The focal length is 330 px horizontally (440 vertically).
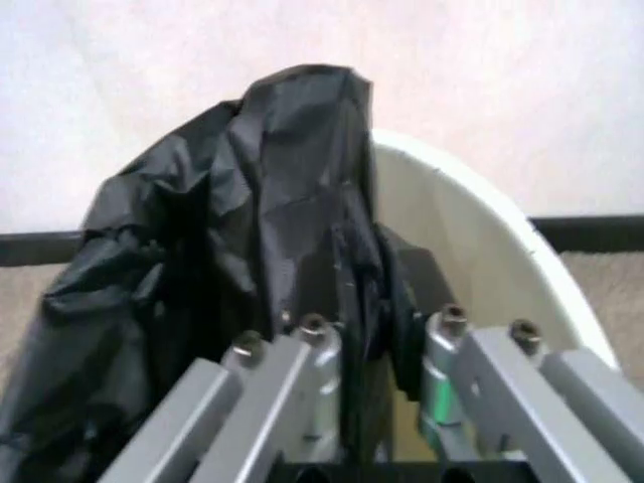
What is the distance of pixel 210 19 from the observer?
325 mm

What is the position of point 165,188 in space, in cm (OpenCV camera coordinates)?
(-8.9, -2.4, 18.9)

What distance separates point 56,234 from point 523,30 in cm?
68.1

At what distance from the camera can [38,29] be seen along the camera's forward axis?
0.342 m

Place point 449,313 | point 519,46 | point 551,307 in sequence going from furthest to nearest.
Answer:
1. point 519,46
2. point 551,307
3. point 449,313

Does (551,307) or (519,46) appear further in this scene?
(519,46)

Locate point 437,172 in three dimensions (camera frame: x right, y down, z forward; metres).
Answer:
(0.076, -0.034, 0.210)

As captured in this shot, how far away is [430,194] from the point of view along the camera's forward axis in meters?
0.222

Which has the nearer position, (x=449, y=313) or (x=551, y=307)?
(x=449, y=313)

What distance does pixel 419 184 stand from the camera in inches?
8.87

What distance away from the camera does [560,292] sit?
159mm

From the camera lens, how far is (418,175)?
22.3 cm

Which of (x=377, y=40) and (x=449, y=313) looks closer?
(x=449, y=313)

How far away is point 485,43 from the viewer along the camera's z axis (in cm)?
31.3

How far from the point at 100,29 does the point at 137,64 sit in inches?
1.56

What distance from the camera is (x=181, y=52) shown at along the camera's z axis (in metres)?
0.348

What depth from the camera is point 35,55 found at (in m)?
0.359

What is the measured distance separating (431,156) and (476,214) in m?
0.040

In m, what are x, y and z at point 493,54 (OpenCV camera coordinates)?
(0.172, -0.139, 0.318)

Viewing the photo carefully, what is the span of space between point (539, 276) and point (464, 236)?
5.1 cm

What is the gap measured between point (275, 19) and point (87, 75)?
0.749ft

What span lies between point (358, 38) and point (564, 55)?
0.651 ft

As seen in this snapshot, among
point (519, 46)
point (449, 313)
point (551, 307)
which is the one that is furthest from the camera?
point (519, 46)
